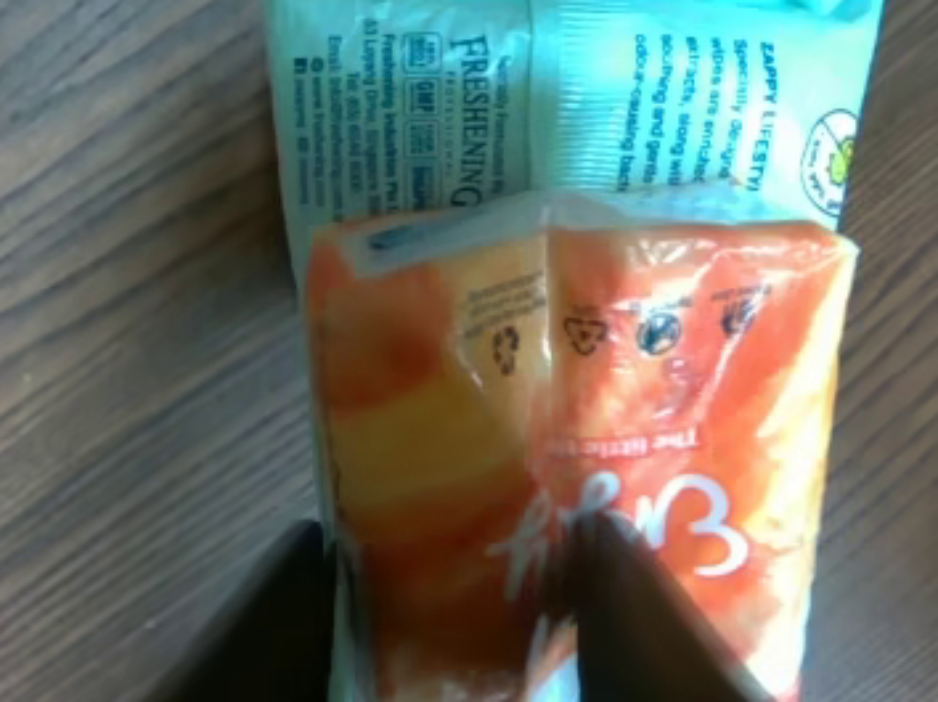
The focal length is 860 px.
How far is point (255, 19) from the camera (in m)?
0.193
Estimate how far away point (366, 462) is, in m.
0.084
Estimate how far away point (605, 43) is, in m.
0.097
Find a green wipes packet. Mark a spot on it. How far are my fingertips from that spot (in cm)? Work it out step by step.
Where the fingertips would meet: at (433, 563), depth ≈ 9.5 cm
Green wipes packet: at (560, 56), depth ≈ 9.7 cm
Forward = object depth − fingertip depth = 9.7 − 9.5 = 0.2 cm
Right of the fingertips ≈ 1.4 cm
Down from the fingertips ≈ -5.6 cm
Straight-line distance = √(forward² + right² + down²) = √(0.2² + 1.4² + (-5.6)²) = 5.8 cm
